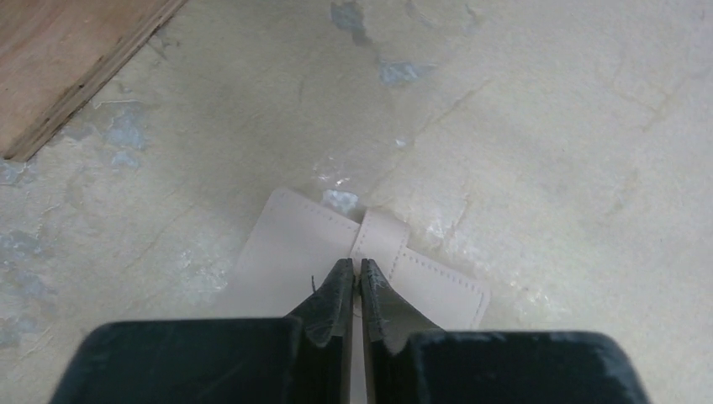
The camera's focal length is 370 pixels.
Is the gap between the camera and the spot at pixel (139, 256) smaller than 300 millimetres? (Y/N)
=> Y
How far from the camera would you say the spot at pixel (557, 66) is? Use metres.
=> 0.175 metres
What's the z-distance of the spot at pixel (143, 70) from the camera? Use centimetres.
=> 17.7 centimetres
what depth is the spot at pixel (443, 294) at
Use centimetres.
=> 17.2 centimetres
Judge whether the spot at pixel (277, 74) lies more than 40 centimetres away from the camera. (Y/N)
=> N
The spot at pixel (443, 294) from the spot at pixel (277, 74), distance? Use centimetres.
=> 13.2 centimetres
